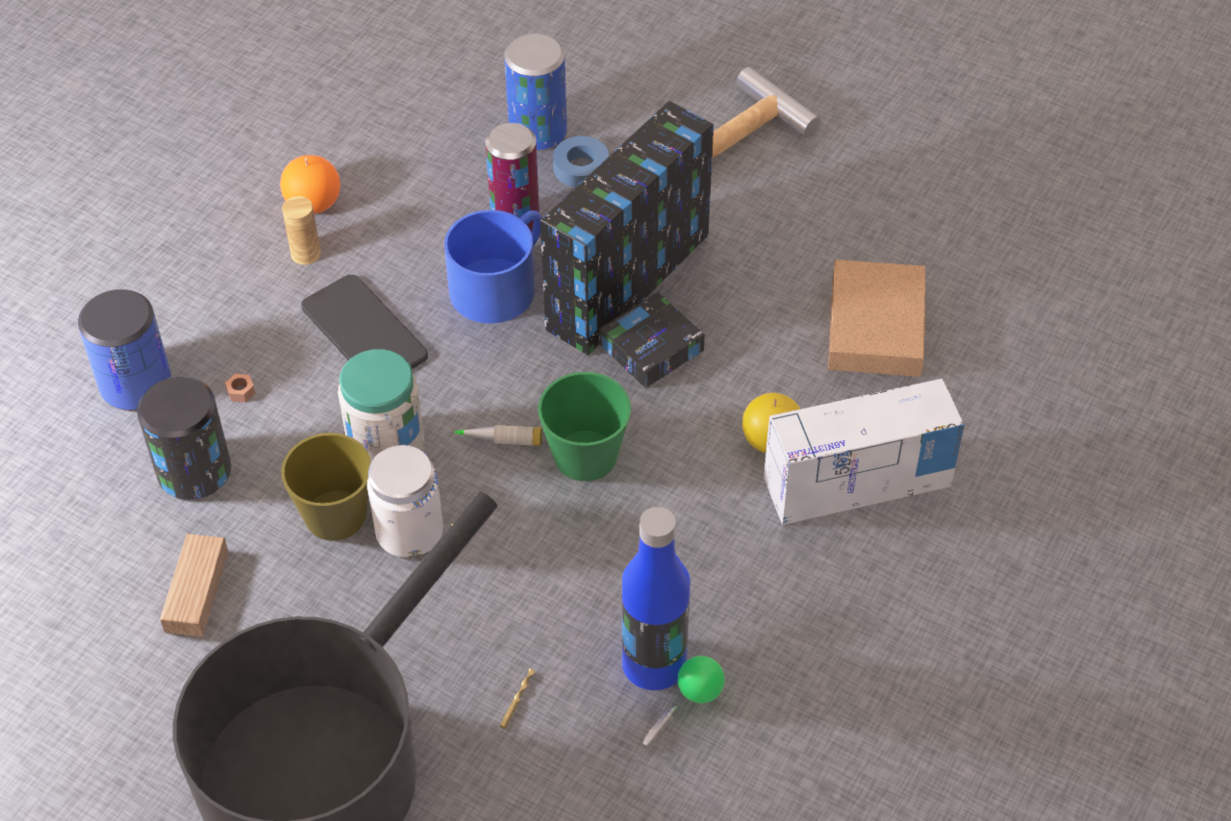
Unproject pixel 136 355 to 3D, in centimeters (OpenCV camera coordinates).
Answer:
(-47.3, -5.4, 202.0)

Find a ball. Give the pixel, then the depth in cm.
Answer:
[701, 679], 184.7 cm

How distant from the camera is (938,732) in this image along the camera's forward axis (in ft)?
6.099

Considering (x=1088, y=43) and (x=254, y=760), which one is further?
(x=1088, y=43)

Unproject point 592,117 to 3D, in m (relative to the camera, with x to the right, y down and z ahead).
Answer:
(-0.026, -0.334, 2.341)

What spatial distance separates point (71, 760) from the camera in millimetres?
1843

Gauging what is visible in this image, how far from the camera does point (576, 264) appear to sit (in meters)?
2.025

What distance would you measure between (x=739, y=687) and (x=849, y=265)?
1.670 feet

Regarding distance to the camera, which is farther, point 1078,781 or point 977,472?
point 977,472

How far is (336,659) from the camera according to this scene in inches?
72.58

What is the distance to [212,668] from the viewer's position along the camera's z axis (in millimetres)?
1790

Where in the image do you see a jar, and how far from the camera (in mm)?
(405,501), 1900 mm

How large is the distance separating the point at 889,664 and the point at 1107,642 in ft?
0.680

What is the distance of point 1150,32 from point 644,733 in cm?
111.3

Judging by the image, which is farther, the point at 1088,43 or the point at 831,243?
the point at 1088,43

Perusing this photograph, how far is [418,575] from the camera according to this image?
1812mm

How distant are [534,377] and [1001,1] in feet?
2.604

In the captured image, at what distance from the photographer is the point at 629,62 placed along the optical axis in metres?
2.396

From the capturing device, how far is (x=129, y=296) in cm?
203.4
